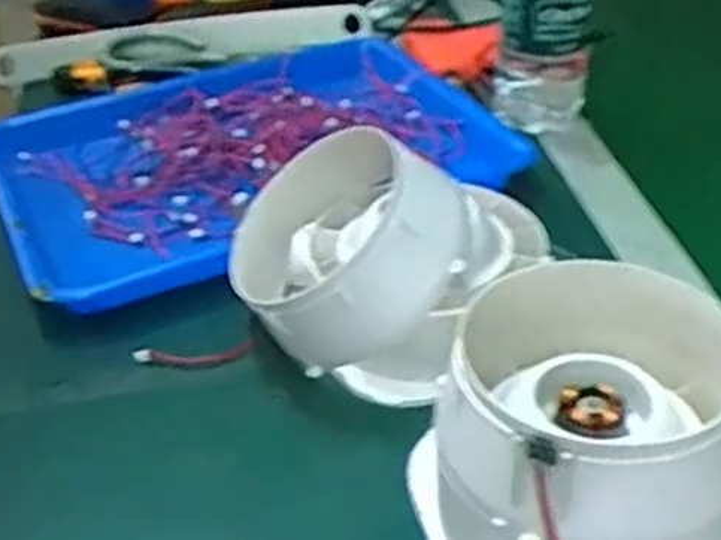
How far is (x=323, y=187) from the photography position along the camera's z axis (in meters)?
0.55

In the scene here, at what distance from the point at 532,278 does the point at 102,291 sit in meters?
0.25

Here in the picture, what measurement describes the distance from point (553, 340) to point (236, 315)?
0.20m

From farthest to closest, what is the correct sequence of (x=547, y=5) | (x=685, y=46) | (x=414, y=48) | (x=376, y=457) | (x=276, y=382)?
(x=685, y=46) > (x=414, y=48) > (x=547, y=5) > (x=276, y=382) > (x=376, y=457)

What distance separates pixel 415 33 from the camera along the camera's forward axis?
82.5cm

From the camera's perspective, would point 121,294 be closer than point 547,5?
Yes

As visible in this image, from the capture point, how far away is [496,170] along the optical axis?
2.183 feet

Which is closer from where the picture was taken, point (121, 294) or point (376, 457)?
point (376, 457)

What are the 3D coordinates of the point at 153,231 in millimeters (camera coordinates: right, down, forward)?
(-133, -24, 639)

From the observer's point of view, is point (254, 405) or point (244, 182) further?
point (244, 182)

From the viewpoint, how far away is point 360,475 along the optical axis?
465 millimetres

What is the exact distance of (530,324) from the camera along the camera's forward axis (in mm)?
445

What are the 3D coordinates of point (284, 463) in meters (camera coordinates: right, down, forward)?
(-0.037, 0.094, 0.483)

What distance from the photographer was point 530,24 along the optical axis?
0.70 meters

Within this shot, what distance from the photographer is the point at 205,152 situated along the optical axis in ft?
2.33

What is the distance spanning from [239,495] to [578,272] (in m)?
0.19

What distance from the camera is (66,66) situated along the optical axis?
2.693 ft

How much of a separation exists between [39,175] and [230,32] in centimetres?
27.3

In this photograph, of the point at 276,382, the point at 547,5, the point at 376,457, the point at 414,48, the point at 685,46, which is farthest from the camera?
the point at 685,46

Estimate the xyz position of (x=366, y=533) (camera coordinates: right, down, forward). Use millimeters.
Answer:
(3, 117, 445)

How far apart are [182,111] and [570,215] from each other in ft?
1.03

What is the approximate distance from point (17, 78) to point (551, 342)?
0.56m

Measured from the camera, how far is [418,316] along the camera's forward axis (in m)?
0.49
